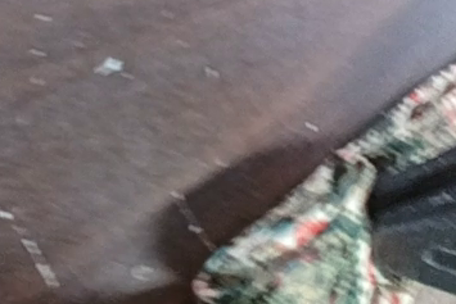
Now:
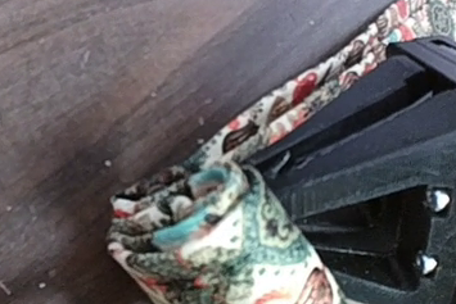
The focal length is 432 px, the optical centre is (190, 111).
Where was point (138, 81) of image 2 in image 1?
[332, 50]
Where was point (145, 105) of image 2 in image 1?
[340, 73]
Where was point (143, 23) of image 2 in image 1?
out of view
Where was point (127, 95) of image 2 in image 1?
[325, 62]
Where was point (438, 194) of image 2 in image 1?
out of view
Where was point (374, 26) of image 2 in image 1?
out of view
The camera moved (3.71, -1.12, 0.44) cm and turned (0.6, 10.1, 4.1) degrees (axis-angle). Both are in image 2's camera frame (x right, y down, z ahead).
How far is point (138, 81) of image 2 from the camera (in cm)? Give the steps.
In image 1: (332, 50)
Lens distortion: too large to triangulate
Estimated depth ≈ 13.5 cm
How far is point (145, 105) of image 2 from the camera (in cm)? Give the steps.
In image 1: (340, 73)
Lens distortion: too large to triangulate
Estimated depth ≈ 13.4 cm
